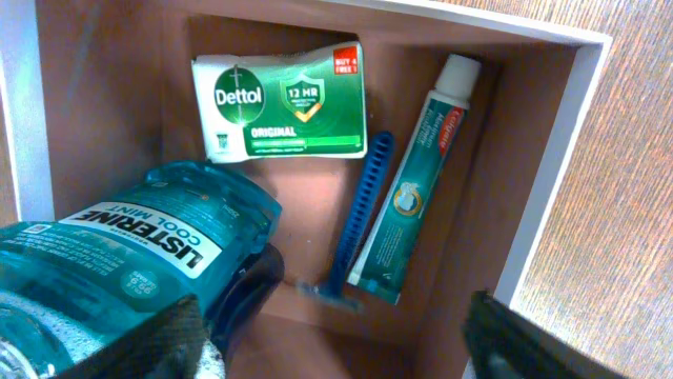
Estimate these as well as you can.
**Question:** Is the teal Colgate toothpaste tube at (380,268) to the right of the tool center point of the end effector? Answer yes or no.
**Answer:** yes

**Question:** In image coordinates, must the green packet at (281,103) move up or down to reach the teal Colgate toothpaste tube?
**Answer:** down

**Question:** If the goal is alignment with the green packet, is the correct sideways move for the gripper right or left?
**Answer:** left

